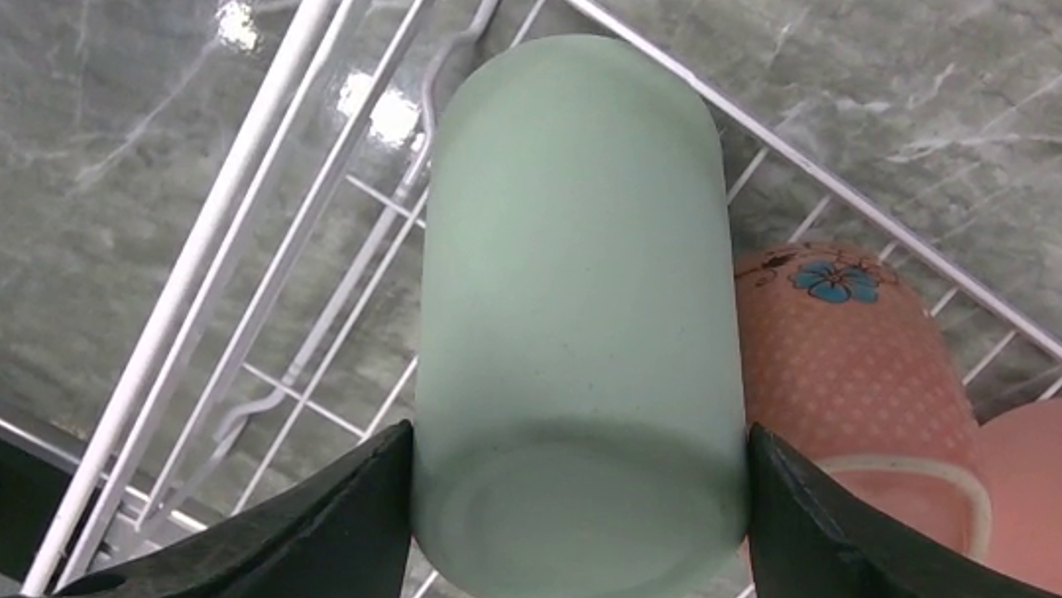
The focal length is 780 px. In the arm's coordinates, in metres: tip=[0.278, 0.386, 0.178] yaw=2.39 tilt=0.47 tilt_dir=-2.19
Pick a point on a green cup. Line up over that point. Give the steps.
Green cup: pixel (581, 480)
Going straight down, the gripper lands at: (578, 445)
Offset right in the image ≈ 0.002 m
Offset up in the image ≈ 0.006 m (as if seen from straight overhead; perspective puts the point's pixel below the landing spot)
Image right, in the arm's axes = (cos(yaw), sin(yaw)) = (cos(2.39), sin(2.39)) = (-0.731, 0.683)
Image up, in the arm's axes = (-sin(yaw), cos(yaw)) = (-0.683, -0.731)
Move = offset right × image right + offset up × image up = 0.002 × (-0.731, 0.683) + 0.006 × (-0.683, -0.731) = (-0.006, -0.003) m
New position = tip + move = (0.278, 0.386) + (-0.006, -0.003) = (0.272, 0.383) m
Length of the move = √((-0.006)² + (-0.003)²) = 0.007 m
Already lined up (within 0.02 m)? 0.007 < 0.02, so yes
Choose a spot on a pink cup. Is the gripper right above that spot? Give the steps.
Pink cup: pixel (848, 368)
Going straight down, the gripper lands at: (578, 445)
Offset right in the image ≈ 0.059 m
Offset up in the image ≈ 0.000 m
Image right, in the arm's axes = (cos(yaw), sin(yaw)) = (cos(2.39), sin(2.39)) = (-0.731, 0.683)
Image up, in the arm's axes = (-sin(yaw), cos(yaw)) = (-0.683, -0.731)
Move = offset right × image right + offset up × image up = 0.059 × (-0.731, 0.683) + 0.000 × (-0.683, -0.731) = (-0.043, 0.040) m
New position = tip + move = (0.278, 0.386) + (-0.043, 0.040) = (0.235, 0.426) m
Length of the move = √((-0.043)² + 0.040²) = 0.059 m
Lined up (within 0.02 m)? 0.059 ≥ 0.02, so no
